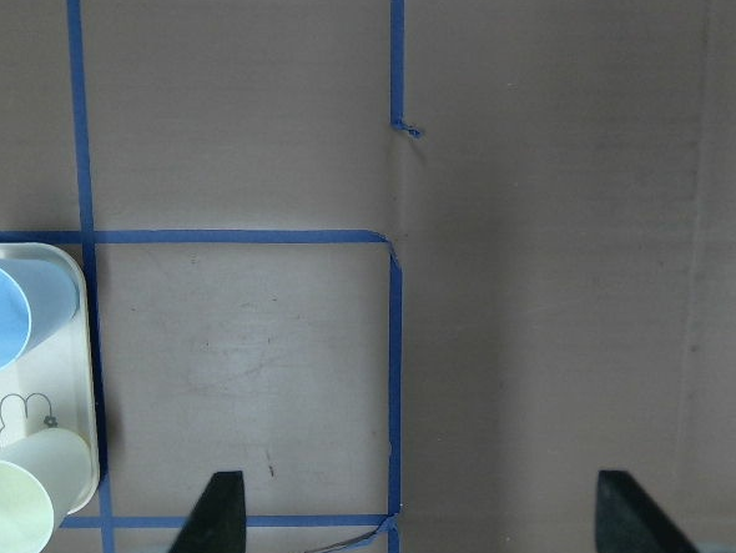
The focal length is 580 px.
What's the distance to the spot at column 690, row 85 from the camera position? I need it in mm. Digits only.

440

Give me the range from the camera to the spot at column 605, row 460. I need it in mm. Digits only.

482

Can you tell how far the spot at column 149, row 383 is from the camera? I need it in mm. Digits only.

474

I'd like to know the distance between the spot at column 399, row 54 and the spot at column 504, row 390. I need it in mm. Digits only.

278

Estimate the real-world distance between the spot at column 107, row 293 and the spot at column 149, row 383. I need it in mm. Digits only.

79

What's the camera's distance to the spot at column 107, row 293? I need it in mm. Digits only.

465

